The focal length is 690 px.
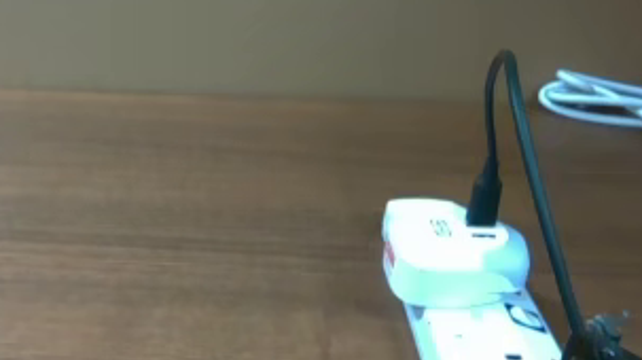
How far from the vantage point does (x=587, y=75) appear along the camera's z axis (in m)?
0.677

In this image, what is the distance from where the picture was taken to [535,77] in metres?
0.670

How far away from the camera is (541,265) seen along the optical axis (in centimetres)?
45.9

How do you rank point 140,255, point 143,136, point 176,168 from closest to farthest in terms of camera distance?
point 140,255 < point 176,168 < point 143,136

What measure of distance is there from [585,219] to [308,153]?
20.4 centimetres

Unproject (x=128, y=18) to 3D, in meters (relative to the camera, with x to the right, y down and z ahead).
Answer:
(-0.171, -0.143, 0.583)

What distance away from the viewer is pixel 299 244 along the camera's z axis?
449 millimetres

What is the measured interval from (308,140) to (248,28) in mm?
119

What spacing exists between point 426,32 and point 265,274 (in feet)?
1.026

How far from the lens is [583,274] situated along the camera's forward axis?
457 mm

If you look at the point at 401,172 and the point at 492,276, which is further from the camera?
the point at 401,172

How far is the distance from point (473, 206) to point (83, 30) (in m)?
0.383

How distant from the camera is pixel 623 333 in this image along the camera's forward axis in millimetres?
413

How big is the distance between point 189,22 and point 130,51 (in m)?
0.061

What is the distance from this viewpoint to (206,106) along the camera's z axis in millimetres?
610

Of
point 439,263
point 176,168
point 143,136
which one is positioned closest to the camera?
point 439,263

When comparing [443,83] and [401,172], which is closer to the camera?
[401,172]

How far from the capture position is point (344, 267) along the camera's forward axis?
1.419 ft

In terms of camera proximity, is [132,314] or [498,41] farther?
[498,41]

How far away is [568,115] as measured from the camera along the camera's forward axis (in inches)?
26.41

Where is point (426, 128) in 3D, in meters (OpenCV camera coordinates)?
(0.090, -0.047, 0.617)

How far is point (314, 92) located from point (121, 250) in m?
0.286

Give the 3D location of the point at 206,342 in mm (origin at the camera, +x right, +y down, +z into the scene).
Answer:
(-61, 84, 364)
